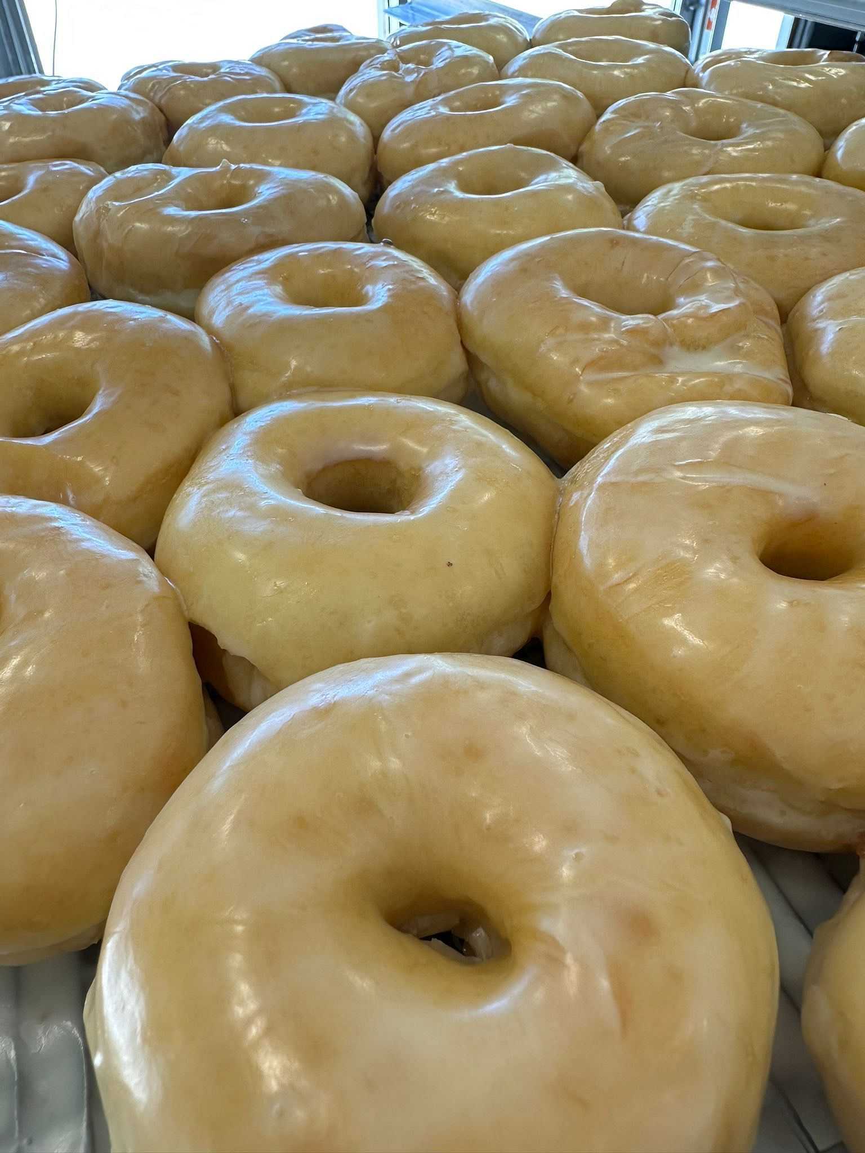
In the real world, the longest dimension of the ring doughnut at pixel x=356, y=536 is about 93 mm.
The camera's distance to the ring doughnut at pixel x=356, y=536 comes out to 220 mm.
